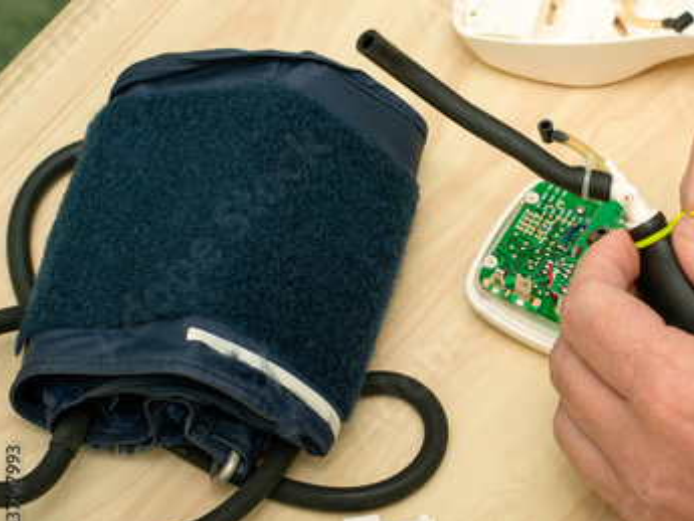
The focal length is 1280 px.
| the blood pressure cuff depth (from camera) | 550 mm |
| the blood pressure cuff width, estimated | 155 mm |
